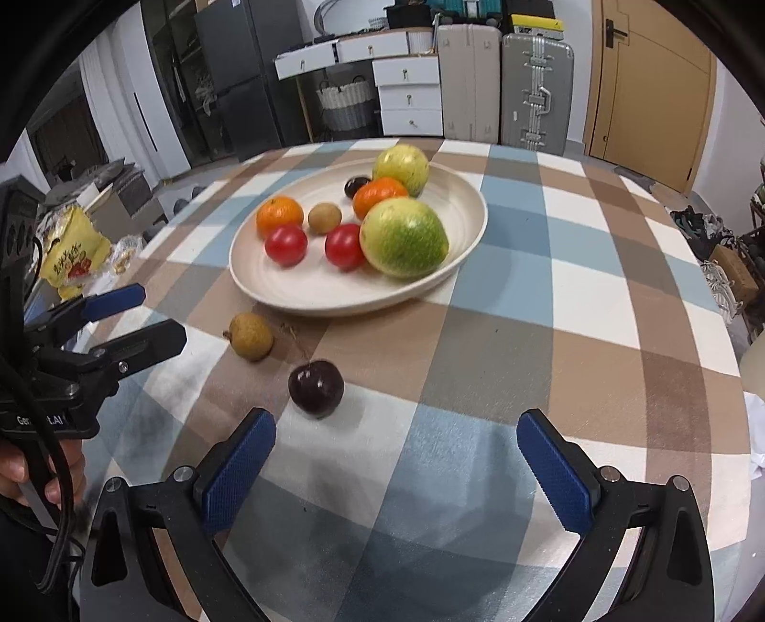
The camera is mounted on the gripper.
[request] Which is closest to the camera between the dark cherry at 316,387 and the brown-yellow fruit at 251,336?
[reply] dark cherry
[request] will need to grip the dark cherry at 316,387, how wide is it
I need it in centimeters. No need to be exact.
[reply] 3
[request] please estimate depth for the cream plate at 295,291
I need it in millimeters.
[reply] 217
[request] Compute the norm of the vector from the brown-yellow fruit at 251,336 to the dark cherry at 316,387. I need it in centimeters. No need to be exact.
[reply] 6
